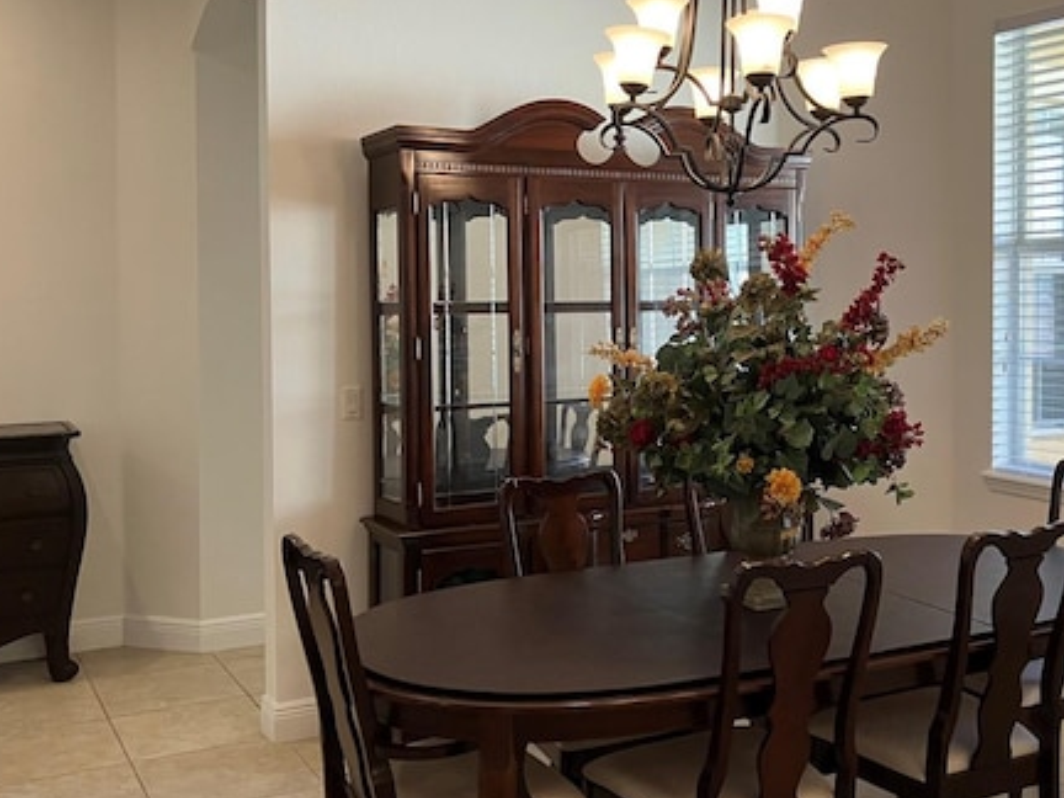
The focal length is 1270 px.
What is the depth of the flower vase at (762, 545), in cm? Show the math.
Endpoints: (756, 502), (757, 612)
Real size ≈ 25.4 cm
Size in the image = √((757 - 756)² + (612 - 502)²) = 110 px
Distance from the camera = focal length · real size / size in the image = 1270 · 25.4 / 110 = 293.3 cm
